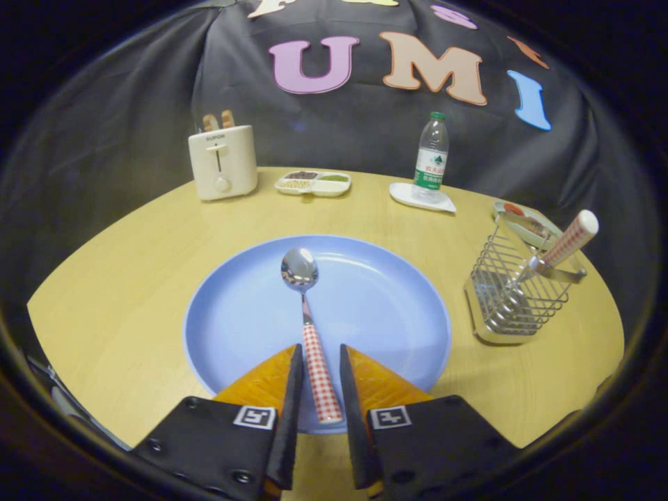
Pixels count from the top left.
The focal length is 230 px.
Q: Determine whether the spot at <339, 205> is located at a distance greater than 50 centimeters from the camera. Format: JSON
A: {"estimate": false}
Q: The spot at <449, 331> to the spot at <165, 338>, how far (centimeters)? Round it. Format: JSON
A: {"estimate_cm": 23}
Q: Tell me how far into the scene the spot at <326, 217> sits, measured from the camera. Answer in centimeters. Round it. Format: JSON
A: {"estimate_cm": 35}
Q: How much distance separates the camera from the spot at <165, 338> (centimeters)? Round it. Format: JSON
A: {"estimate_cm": 14}
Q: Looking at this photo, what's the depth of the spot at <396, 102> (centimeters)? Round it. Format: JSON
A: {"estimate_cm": 54}
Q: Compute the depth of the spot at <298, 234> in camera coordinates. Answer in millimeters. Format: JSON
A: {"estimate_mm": 303}
